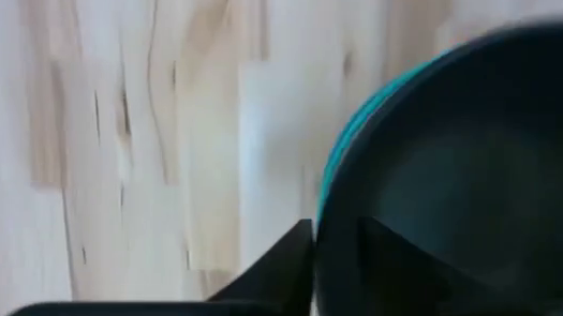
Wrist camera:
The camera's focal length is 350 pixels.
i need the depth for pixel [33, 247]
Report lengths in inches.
10.5 in
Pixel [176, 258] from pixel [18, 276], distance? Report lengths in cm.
12.5 cm
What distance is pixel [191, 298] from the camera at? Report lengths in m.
0.260 m
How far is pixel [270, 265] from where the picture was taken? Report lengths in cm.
7.2 cm
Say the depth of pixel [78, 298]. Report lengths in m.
0.268 m
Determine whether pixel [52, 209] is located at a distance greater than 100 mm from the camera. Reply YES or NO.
YES
